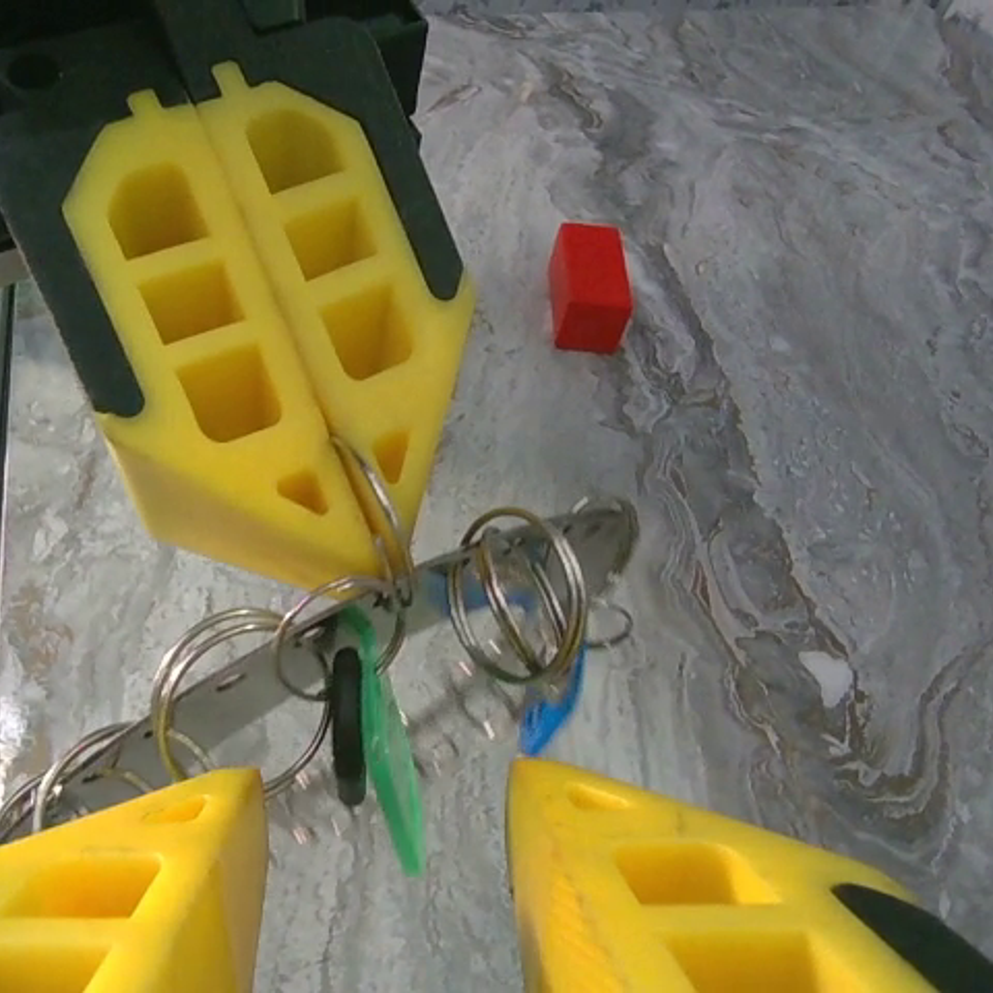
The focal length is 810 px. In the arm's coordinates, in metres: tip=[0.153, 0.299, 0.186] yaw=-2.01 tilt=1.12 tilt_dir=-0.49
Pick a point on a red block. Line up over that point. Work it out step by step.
Red block: at (590, 280)
Going straight down, the gripper lands: below the picture
Gap right in the picture ≈ 0.111 m
Gap up in the picture ≈ 0.277 m
Picture right, in the arm's axes = (cos(yaw), sin(yaw)) = (cos(-2.01), sin(-2.01)) = (-0.425, -0.905)
Picture up, in the arm's axes = (-sin(yaw), cos(yaw)) = (0.905, -0.425)
Move = gap right * picture right + gap up * picture up = 0.111 * (-0.425, -0.905) + 0.277 * (0.905, -0.425) = (0.204, -0.218) m
Goal = tip + move = (0.153, 0.299) + (0.204, -0.218) = (0.357, 0.081) m
Distance to move = sqrt(0.204^2 + (-0.218)^2) = 0.299 m
Lined up already (within 0.02 m)? 0.299 >= 0.02, so no
